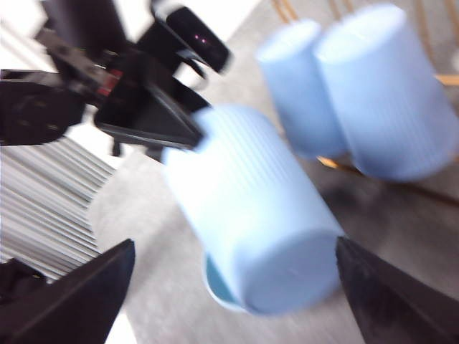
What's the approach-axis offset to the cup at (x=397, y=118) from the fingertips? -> 4.3 in
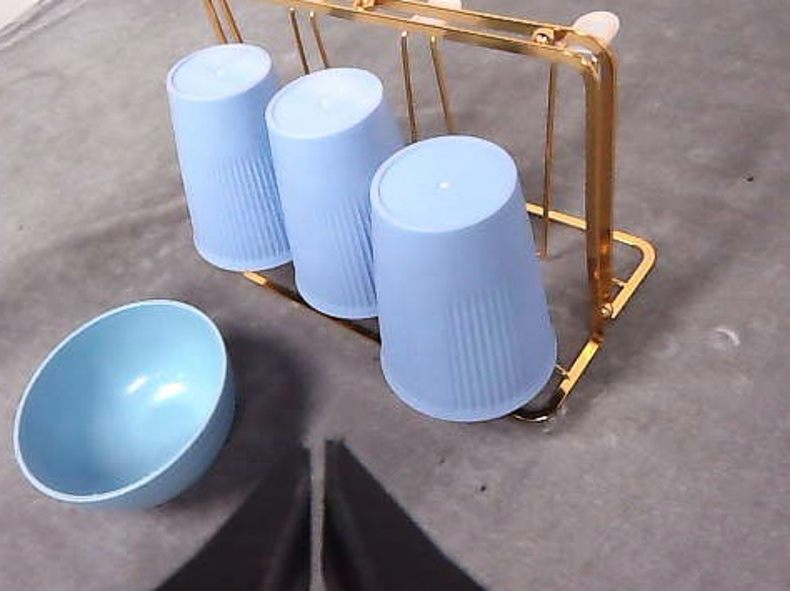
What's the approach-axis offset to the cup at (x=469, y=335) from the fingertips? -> 6.6 in
